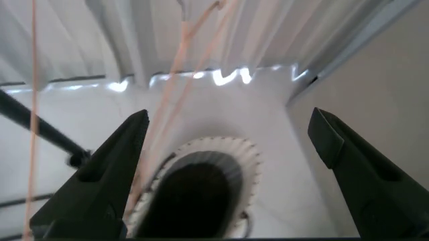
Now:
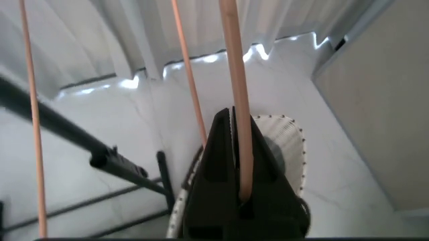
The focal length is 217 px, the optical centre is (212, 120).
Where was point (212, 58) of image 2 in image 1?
[198, 75]
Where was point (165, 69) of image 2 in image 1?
[152, 79]
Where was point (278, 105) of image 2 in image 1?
[251, 126]
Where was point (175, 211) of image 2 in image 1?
[135, 211]
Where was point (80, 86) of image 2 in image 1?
[69, 81]
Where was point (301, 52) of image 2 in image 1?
[280, 81]
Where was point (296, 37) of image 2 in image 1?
[277, 68]
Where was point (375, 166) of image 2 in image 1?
[327, 193]
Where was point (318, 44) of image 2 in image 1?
[295, 77]
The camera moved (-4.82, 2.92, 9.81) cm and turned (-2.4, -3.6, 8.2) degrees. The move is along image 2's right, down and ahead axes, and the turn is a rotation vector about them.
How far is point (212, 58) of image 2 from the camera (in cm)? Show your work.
Same point in image 1: (198, 75)
Lens distortion: small
Without the rotation = (198, 75) rotated by (2.4, 3.6, -8.2) degrees = (205, 67)
Parallax in y = 67 - 58 = 9 px, too small to triangulate
Depth ≈ 126.6 cm
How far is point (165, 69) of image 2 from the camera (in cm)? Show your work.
Same point in image 1: (152, 79)
Lens distortion: small
Without the rotation = (152, 79) rotated by (2.4, 3.6, -8.2) degrees = (160, 78)
Parallax in y = 78 - 69 = 9 px, too small to triangulate
Depth ≈ 121.4 cm
